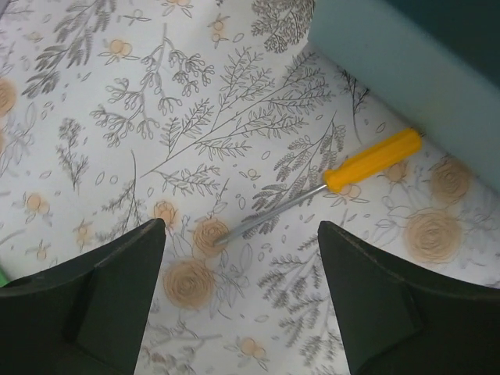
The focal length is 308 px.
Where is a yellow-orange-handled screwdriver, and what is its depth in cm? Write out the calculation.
Position in the image: (374, 159)
Edges: (215, 243), (420, 136)
Size in the image = √((420 - 215)² + (243 - 136)²) = 231 px
Actual size ≈ 16.0 cm
Distance = focal length × actual size / size in the image = 308 × 16.0 / 231 = 21.3 cm
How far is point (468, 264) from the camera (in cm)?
21.6
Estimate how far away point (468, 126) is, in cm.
16.7
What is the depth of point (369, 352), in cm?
9.0
